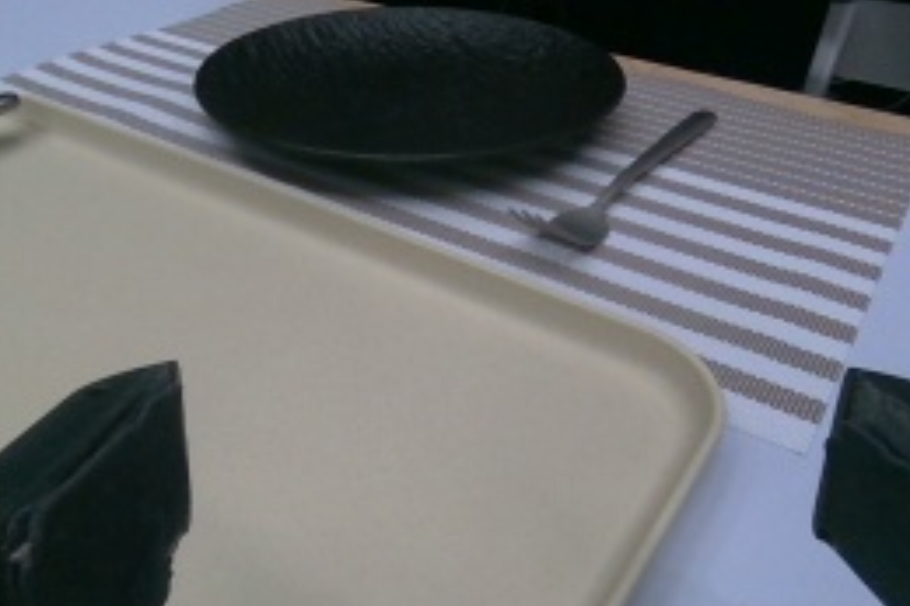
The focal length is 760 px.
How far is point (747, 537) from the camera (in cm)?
18.8
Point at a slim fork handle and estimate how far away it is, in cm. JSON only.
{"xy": [698, 124], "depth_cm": 37.1}
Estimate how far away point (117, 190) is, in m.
0.315
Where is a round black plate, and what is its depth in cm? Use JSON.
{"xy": [372, 82], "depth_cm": 39.9}
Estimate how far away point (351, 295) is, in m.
0.260
